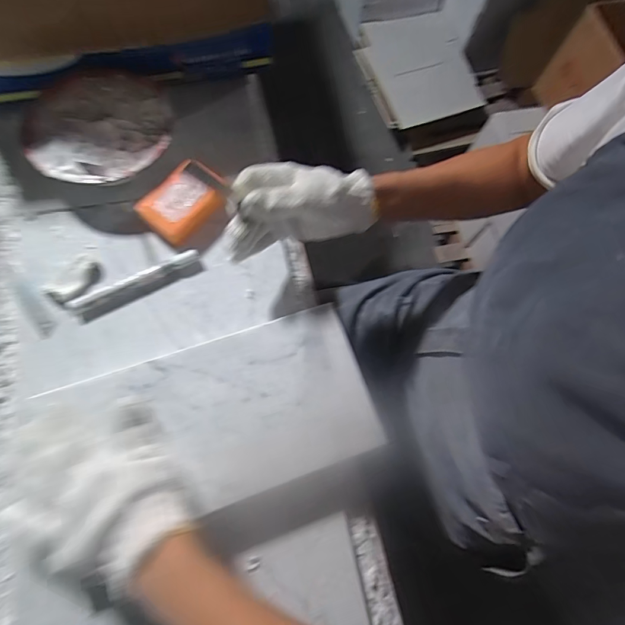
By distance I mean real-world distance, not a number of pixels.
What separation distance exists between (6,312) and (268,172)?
13.25 inches

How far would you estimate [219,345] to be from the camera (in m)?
0.379

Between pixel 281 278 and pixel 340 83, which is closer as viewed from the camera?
pixel 281 278

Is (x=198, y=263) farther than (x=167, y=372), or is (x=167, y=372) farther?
(x=198, y=263)

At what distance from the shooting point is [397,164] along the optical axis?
1500 mm

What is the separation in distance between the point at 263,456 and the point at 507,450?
20.4cm

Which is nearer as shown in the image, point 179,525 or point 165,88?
point 179,525

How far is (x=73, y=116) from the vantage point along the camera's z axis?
448mm

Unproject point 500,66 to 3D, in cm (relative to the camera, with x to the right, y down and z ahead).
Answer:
(73.0, -95.5, 147.7)

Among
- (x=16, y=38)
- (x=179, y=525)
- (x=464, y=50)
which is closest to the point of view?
(x=179, y=525)

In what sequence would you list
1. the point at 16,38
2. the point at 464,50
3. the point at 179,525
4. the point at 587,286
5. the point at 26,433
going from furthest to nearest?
the point at 464,50, the point at 16,38, the point at 26,433, the point at 179,525, the point at 587,286

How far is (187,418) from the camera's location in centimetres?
35.2

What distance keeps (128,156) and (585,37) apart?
109.7 cm

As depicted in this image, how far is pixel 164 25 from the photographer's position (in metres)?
0.473

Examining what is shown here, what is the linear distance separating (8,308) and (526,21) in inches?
71.20

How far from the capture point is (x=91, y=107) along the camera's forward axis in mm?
453

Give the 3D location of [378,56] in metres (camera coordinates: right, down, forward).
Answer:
(0.250, -0.968, 1.441)

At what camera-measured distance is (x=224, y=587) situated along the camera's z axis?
0.258 m

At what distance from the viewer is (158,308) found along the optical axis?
0.430 m

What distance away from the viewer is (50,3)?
0.417m

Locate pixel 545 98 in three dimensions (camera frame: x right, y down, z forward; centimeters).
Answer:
(63.7, -58.3, 104.0)

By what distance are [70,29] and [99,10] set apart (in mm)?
50

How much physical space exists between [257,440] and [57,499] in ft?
0.542
